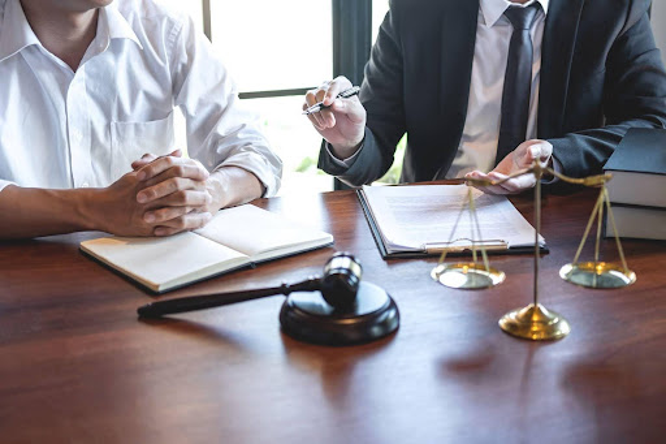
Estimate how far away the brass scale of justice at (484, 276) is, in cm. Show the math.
Edges: (430, 273), (635, 273)
Actual span ≈ 28.6 cm
Apparent span = 635 - 430 = 205 px
Focal length ≈ 760 px
Depth = focal length · actual span / apparent span = 760 · 28.6 / 205 = 106.0 cm
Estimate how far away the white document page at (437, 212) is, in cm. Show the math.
Edges: (370, 228), (531, 223)
Actual span ≈ 31.2 cm
Apparent span = √((531 - 370)² + (228 - 223)²) = 161 px
Depth = focal length · actual span / apparent span = 760 · 31.2 / 161 = 147.3 cm
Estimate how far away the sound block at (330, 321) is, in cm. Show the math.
Edges: (280, 326), (397, 307)
Actual span ≈ 15.9 cm
Apparent span = √((397 - 280)² + (326 - 307)²) = 119 px
Depth = focal length · actual span / apparent span = 760 · 15.9 / 119 = 101.5 cm
